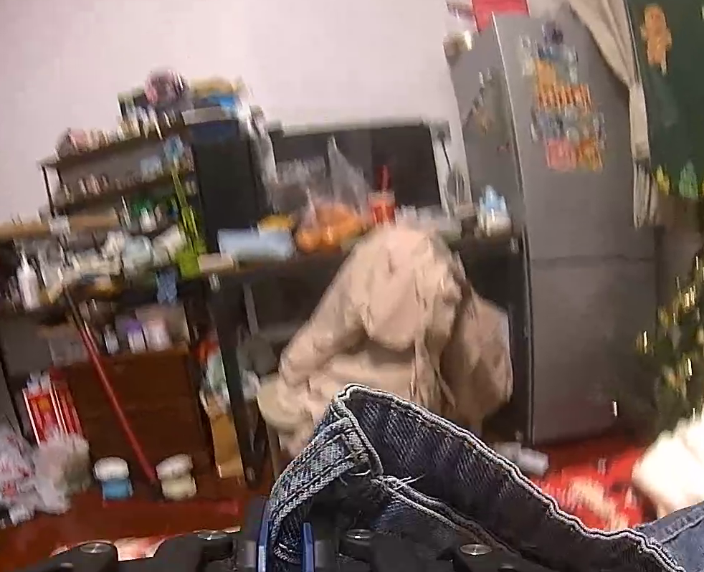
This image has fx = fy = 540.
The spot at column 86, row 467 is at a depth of 5.5 feet.
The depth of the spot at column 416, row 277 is 3.6 feet.
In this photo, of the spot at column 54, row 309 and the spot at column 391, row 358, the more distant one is the spot at column 54, row 309.
